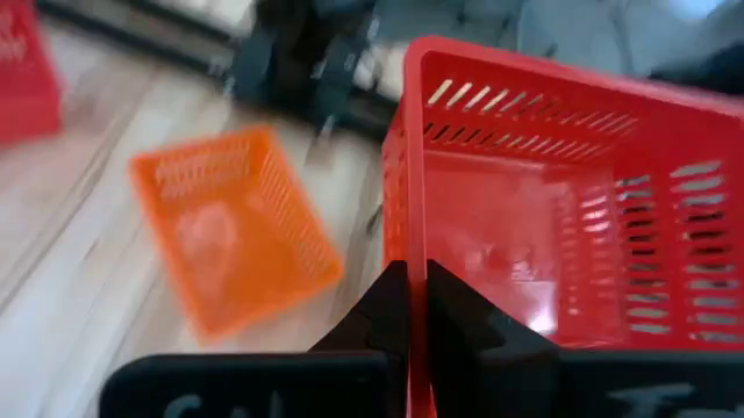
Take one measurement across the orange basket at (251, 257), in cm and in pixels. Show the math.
Physical size ≈ 11.6 cm
Opposite edges: (161, 254), (303, 192)
Apparent size = √((303 − 161)² + (254 − 192)²) = 155 px
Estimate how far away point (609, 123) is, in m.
0.16
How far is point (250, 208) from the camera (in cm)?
35.1
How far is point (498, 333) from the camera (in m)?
0.06
